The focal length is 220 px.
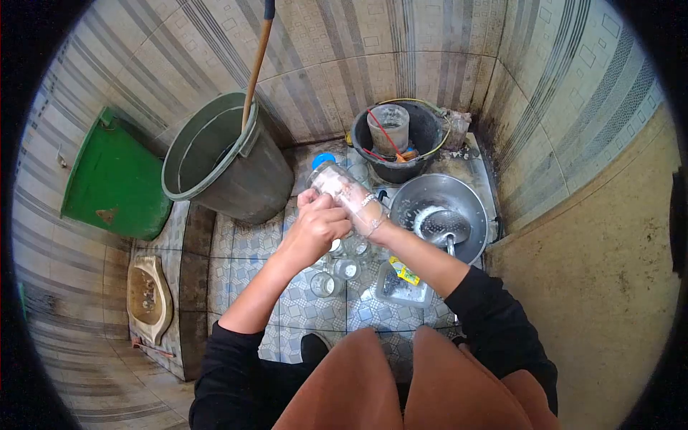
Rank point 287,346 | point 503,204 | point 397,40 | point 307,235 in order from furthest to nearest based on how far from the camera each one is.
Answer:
point 287,346
point 503,204
point 397,40
point 307,235

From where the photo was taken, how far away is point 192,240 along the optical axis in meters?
0.77

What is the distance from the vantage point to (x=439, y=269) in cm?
29.8

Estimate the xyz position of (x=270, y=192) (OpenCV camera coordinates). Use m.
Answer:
(-0.274, -0.102, 0.721)

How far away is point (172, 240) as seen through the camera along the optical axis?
728mm

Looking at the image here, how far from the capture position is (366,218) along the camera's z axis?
12.43 inches

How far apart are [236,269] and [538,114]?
3.747ft

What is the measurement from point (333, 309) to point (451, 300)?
47.3 cm

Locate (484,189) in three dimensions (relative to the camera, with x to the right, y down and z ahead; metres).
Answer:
(0.509, -0.122, 0.719)

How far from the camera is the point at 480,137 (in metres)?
0.75

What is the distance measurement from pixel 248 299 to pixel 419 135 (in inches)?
29.05

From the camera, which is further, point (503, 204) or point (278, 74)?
point (503, 204)

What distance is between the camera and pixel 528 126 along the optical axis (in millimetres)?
395

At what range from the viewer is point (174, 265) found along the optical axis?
695 mm

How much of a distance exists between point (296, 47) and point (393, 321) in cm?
87.9

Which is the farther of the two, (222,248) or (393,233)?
(222,248)

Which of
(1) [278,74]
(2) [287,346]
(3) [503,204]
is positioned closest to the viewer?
(1) [278,74]

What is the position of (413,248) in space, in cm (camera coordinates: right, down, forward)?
(9.1, 3.8, 30.6)

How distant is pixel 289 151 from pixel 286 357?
33.00 inches

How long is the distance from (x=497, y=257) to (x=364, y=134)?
56.9cm

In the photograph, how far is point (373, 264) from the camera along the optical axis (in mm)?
706

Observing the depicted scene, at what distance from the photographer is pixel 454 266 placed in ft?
0.96

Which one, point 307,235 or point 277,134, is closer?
point 307,235
